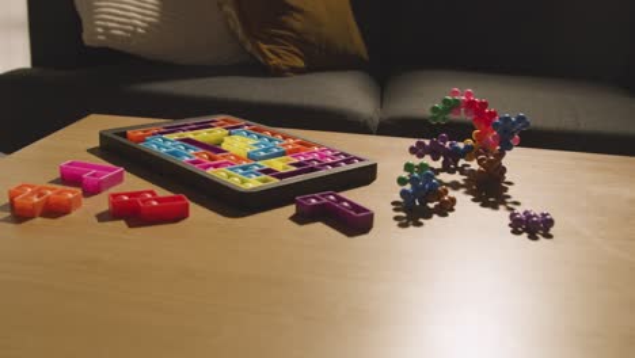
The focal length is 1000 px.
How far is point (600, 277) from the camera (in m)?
0.789
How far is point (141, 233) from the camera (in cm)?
82.4
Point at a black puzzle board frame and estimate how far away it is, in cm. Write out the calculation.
Pixel: (227, 187)
Endpoints: (99, 144), (371, 182)
Span in the image = √((371 − 99)² + (182 − 144)²) = 275 px
Actual span ≈ 25.3 cm
Depth = focal length × actual span / span in the image = 1000 × 25.3 / 275 = 92.0 cm
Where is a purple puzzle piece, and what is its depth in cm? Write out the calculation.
Pixel: (335, 209)
Endpoints: (296, 198), (372, 220)
Span in the image = √((372 − 296)² + (220 − 198)²) = 79 px
Actual span ≈ 6.9 cm
Depth = focal length × actual span / span in the image = 1000 × 6.9 / 79 = 87.3 cm
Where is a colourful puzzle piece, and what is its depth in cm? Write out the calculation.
Pixel: (148, 206)
Endpoints: (109, 204), (189, 209)
Span in the image = √((189 − 109)² + (209 − 204)²) = 80 px
Actual span ≈ 6.8 cm
Depth = focal length × actual span / span in the image = 1000 × 6.8 / 80 = 85.0 cm
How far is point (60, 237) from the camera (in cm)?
81.1
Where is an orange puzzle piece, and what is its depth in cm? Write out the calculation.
Pixel: (44, 200)
Endpoints: (10, 200), (80, 200)
Span in the image = 80 − 10 = 70 px
Actual span ≈ 6.0 cm
Depth = focal length × actual span / span in the image = 1000 × 6.0 / 70 = 85.7 cm
